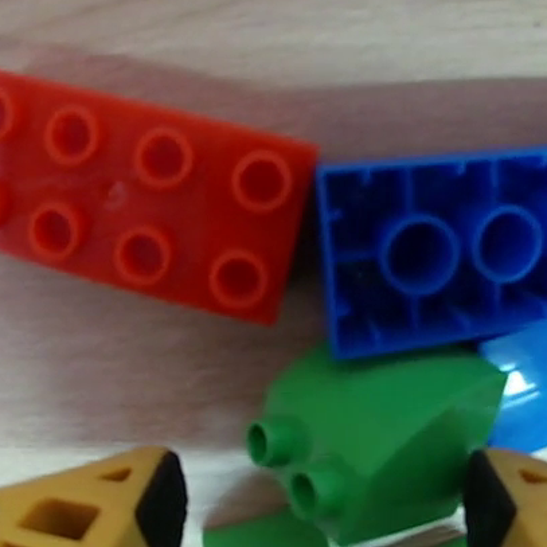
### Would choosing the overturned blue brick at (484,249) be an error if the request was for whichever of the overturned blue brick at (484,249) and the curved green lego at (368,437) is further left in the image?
Yes

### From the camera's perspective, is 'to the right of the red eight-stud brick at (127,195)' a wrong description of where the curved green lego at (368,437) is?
No

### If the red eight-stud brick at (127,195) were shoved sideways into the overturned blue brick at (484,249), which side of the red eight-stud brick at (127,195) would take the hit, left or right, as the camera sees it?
Right

